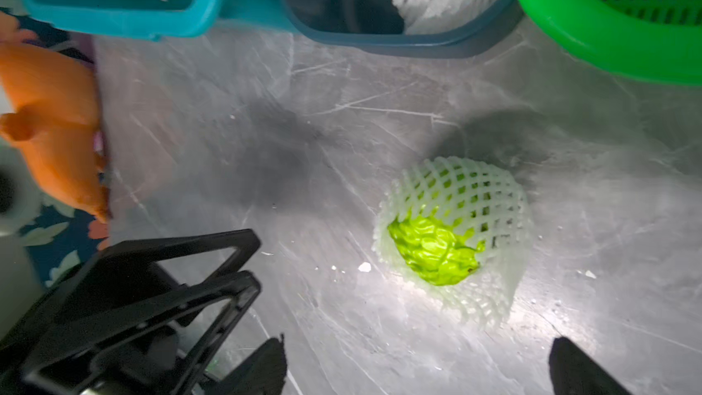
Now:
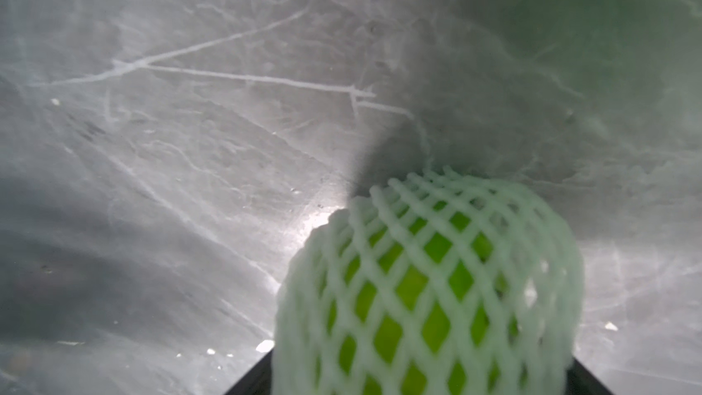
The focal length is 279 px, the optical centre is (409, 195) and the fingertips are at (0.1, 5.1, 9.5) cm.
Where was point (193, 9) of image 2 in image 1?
[372, 83]
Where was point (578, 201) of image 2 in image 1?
[552, 175]
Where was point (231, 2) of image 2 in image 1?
[387, 80]
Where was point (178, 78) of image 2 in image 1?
[359, 111]
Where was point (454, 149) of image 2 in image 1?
[480, 143]
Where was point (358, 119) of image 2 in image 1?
[433, 128]
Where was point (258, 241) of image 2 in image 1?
[374, 193]
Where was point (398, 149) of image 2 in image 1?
[451, 143]
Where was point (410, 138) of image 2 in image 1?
[457, 138]
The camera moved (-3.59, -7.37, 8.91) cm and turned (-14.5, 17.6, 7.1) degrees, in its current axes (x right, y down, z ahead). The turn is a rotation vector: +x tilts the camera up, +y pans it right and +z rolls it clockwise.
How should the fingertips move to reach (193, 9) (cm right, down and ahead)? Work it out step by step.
Match in image 1: (372, 83)
Lens distortion: small, but non-square pixels can throw off triangulation
Depth ~ 9.8 cm
Right of the camera ~ -7.7 cm
Down from the camera ~ -6.1 cm
Offset = (right, down, depth) - fingertips = (-7.7, -6.1, 9.8) - (0.1, 5.1, 9.5) = (-7.8, -11.2, 0.3) cm
Would the fingertips close on that exact spot? no
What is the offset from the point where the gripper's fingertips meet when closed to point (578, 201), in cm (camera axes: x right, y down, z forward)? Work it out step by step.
Match in image 1: (552, 175)
Lens distortion: small
Corrected for the turn = (552, 175) rotated by (14.5, -17.6, -7.1) degrees = (453, 95)
Shift in x = 453 - 578 = -125 px
Pixels from centre = 453 - 409 = 44 px
Depth = (focal length * move right - pixels from centre * move ahead) / shift = (279 * (-3.59) - 44 * 8.91) / (-125) = (-1001.61 - 392.04) / (-125) = -1393.65 / (-125) = 11.1 cm
Right of the camera = (x - centre x) * depth / focal length = (578 - 409) * 11.1 / 279 = 6.7 cm
Down from the camera = (y - centre y) * depth / focal length = (201 - 195) * 11.1 / 279 = 0.2 cm
Offset = (right, down, depth) - fingertips = (6.7, 0.2, 11.1) - (0.1, 5.1, 9.5) = (6.6, -4.9, 1.6) cm
Would the fingertips close on that exact spot? no
